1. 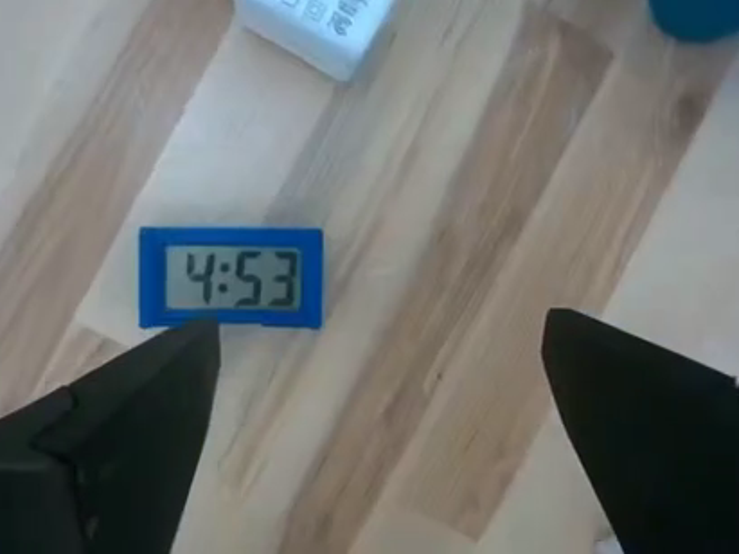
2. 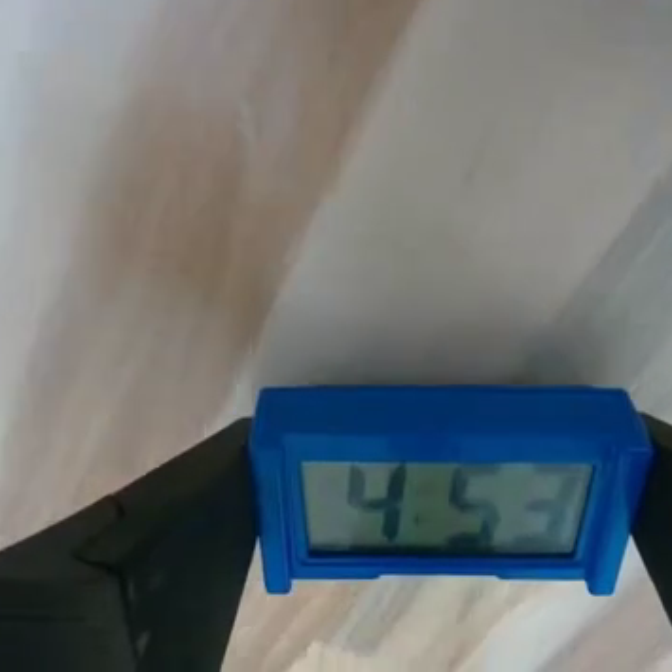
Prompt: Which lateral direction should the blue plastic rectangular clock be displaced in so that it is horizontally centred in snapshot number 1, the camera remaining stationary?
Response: Right

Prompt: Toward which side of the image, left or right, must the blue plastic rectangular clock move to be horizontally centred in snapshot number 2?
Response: Left

